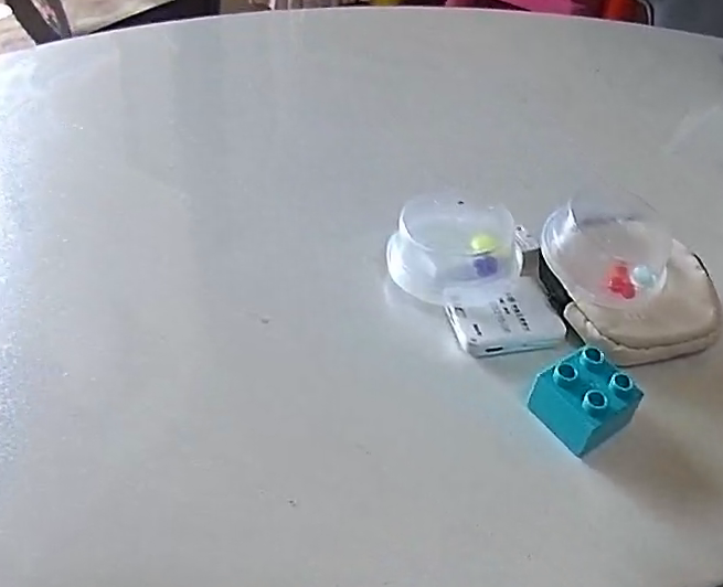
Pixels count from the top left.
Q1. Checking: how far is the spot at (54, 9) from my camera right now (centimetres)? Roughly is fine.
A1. Close to 158 centimetres.

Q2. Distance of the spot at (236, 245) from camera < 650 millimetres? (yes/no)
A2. yes

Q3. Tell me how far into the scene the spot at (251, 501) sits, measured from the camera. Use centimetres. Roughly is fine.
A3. 22 centimetres or so.

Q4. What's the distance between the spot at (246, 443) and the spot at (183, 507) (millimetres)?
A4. It's about 34 millimetres.

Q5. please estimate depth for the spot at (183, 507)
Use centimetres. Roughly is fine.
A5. It's 22 centimetres away.

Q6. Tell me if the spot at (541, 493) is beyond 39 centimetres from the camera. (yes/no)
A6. no

